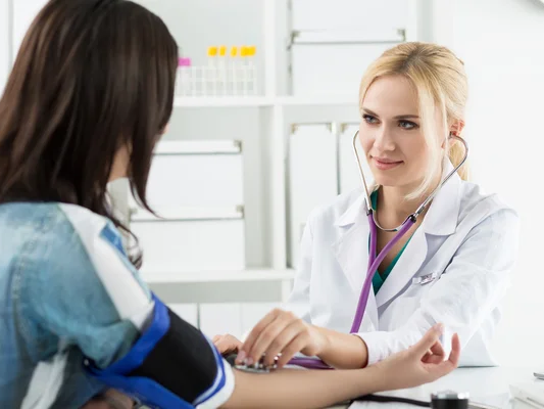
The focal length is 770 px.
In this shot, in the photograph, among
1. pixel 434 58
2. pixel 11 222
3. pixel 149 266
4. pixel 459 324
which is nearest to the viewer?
pixel 11 222

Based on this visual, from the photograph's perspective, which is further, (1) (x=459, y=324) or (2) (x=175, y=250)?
(2) (x=175, y=250)

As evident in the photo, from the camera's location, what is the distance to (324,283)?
1699mm

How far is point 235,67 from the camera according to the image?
8.51 ft

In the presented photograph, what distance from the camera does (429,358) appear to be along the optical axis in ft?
4.00

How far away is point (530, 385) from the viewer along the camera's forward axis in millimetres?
1025

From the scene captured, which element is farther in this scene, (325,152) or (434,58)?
(325,152)

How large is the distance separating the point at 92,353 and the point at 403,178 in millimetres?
964

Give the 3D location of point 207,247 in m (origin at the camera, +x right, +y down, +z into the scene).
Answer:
(-0.21, 0.14, 2.50)

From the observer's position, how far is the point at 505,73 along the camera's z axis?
99.2 inches

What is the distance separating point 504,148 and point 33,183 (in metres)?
1.92

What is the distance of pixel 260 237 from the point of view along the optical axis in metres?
2.86

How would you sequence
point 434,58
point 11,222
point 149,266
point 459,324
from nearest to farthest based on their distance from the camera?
1. point 11,222
2. point 459,324
3. point 434,58
4. point 149,266

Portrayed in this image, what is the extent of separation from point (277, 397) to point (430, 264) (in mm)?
635

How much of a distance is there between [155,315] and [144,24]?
0.36 meters

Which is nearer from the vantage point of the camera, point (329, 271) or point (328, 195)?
point (329, 271)

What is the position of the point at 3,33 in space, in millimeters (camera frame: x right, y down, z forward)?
(-843, -537, 2444)

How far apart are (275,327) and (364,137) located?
29.3 inches

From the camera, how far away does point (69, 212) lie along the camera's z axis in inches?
34.2

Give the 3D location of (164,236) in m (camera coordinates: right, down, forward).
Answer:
(-0.34, 0.10, 2.49)

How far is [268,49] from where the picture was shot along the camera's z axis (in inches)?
98.0

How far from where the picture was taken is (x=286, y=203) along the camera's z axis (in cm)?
260

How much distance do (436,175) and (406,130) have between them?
13 centimetres
